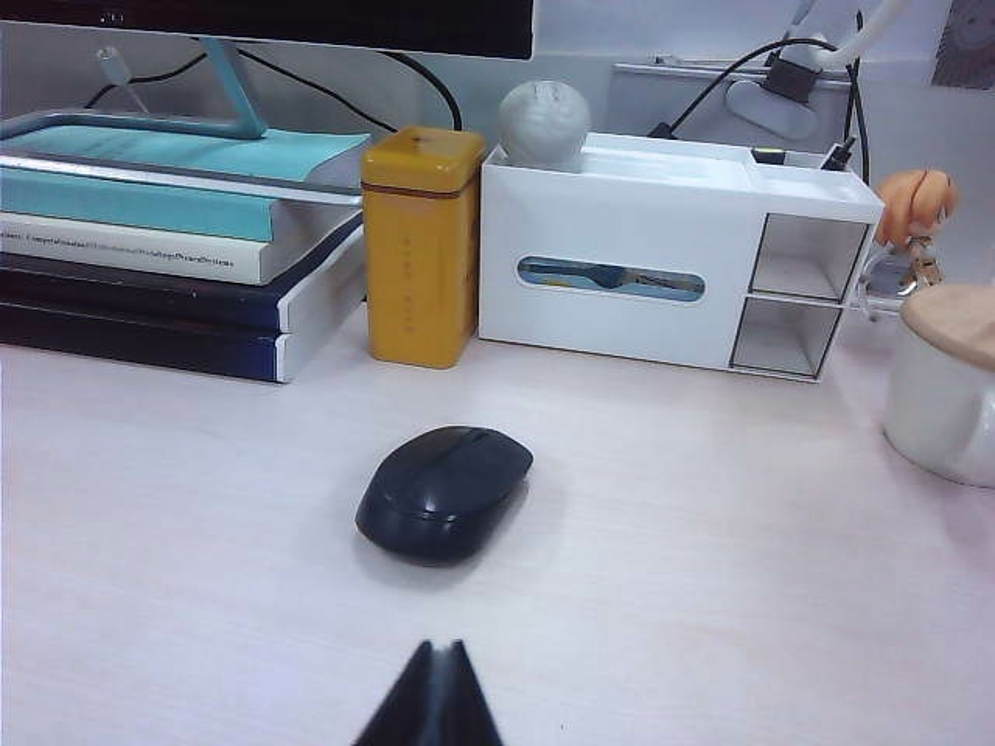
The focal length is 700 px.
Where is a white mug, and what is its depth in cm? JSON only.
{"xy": [949, 386], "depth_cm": 35.5}
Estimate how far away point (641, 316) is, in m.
0.461
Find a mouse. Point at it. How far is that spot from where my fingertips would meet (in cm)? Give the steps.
Where the fingertips would meet: at (440, 646), depth ≈ 9.6 cm
Mouse: at (446, 491), depth ≈ 30.7 cm
Forward = object depth - fingertip depth = 30.7 - 9.6 = 21.1 cm
Right of the fingertips ≈ -1.7 cm
Down from the fingertips ≈ 1.6 cm
Total distance = sqrt(forward^2 + right^2 + down^2) = sqrt(21.1^2 + (-1.7)^2 + 1.6^2) = 21.2 cm
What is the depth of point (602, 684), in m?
0.263
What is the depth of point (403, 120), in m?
0.608
